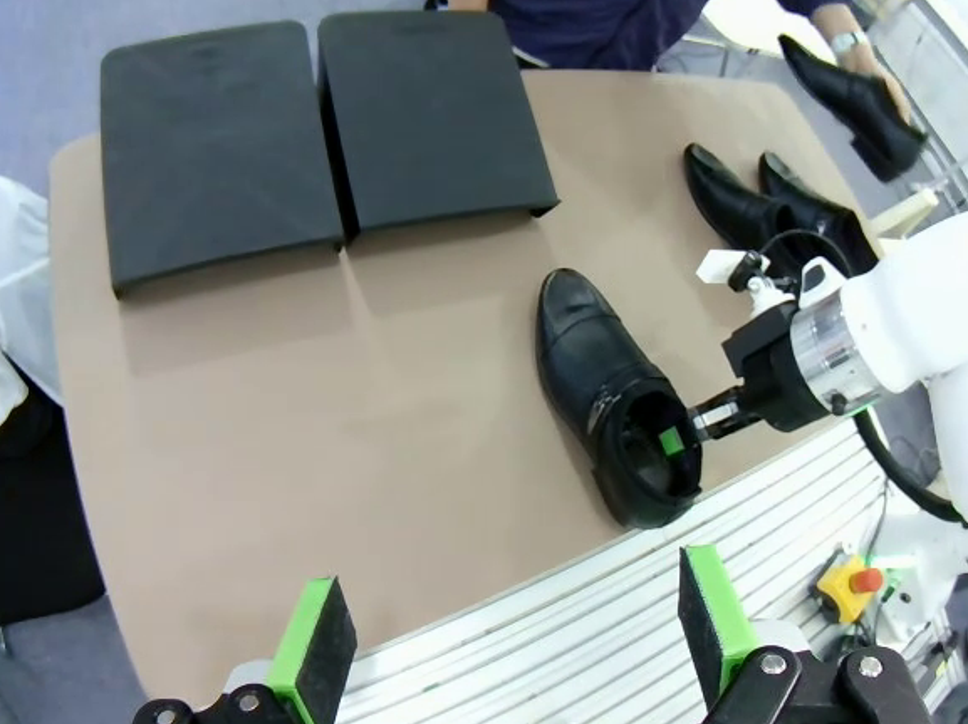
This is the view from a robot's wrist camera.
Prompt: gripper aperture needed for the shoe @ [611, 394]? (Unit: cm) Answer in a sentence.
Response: I'd say 9.8 cm.

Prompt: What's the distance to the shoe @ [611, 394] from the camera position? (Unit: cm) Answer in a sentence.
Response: I'd say 52.6 cm.

